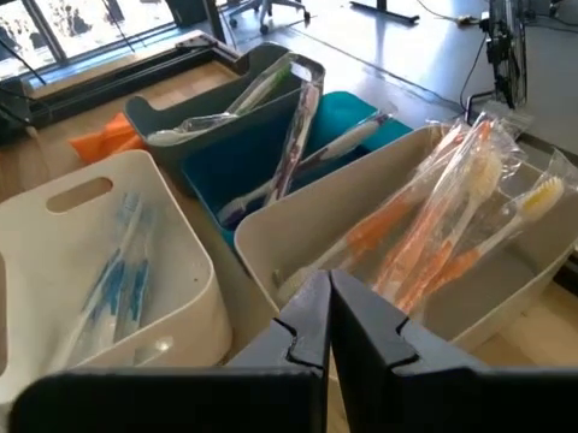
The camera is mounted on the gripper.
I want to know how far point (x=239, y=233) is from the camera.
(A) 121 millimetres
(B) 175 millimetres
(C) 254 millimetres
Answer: C
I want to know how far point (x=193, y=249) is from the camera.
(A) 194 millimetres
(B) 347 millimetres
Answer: B
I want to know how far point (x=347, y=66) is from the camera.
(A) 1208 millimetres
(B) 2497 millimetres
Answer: B
